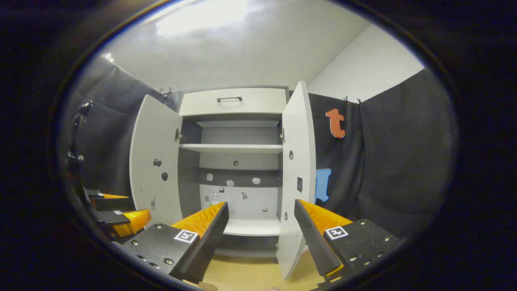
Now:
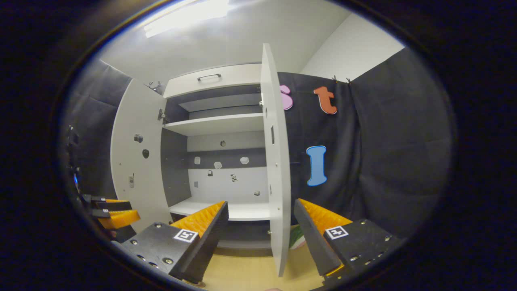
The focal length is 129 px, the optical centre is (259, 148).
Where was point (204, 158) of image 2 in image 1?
[217, 175]
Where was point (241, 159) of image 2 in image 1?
[253, 179]
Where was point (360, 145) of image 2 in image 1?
[362, 167]
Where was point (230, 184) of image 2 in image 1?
[240, 201]
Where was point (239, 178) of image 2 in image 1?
[250, 196]
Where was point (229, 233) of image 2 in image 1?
[239, 245]
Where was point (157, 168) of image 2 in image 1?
[174, 188]
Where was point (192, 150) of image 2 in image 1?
[204, 167]
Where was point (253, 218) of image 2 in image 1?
[262, 234]
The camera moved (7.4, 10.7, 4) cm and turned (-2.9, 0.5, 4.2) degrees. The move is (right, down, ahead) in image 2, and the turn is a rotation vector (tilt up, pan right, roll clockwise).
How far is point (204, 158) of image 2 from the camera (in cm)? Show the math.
Same point in image 1: (217, 175)
Lens distortion: too large to triangulate
Depth ≈ 74.3 cm
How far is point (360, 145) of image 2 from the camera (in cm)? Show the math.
Same point in image 1: (362, 167)
Lens distortion: too large to triangulate
Depth ≈ 84.0 cm
